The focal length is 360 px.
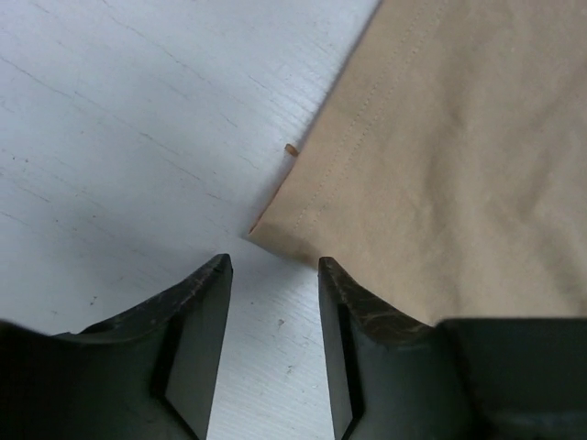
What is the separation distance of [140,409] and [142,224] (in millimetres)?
97

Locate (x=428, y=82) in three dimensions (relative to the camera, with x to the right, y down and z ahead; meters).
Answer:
(0.059, -0.059, 0.149)

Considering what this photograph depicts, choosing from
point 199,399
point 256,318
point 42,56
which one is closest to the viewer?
point 199,399

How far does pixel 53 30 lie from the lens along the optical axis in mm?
130

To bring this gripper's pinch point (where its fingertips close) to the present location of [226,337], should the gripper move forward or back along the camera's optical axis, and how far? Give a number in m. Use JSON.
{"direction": "forward", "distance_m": 0.019}

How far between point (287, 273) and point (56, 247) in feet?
0.326

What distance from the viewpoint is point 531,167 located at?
0.537ft

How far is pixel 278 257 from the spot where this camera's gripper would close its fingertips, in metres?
0.013

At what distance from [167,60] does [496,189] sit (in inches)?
6.00

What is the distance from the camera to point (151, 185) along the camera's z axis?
14.8 cm

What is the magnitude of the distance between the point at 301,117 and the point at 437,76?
5.9cm

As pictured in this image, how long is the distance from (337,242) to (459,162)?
0.065 m

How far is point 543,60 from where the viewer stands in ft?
0.498

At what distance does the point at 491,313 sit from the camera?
18.1 cm

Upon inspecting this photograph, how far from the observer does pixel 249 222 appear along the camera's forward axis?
0.514 feet

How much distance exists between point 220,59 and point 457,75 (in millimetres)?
98

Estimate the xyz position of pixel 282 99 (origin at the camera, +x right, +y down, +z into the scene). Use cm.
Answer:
(-0.2, -5.0, 14.5)

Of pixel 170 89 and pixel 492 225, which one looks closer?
pixel 170 89

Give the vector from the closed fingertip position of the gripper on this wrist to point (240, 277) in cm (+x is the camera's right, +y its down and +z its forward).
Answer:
(-1.5, 0.8, 1.3)

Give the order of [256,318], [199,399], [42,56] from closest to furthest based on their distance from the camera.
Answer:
1. [199,399]
2. [42,56]
3. [256,318]

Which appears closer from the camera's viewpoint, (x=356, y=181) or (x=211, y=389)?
(x=211, y=389)

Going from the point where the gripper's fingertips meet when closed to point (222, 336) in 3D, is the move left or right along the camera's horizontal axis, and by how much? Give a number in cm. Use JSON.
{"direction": "left", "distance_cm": 1.9}

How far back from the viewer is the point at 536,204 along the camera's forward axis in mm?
169

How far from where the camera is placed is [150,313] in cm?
8.6

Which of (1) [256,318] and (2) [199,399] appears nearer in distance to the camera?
(2) [199,399]

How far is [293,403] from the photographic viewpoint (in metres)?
0.183

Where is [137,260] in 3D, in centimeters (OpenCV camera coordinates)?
(-6.5, 1.6, 15.6)
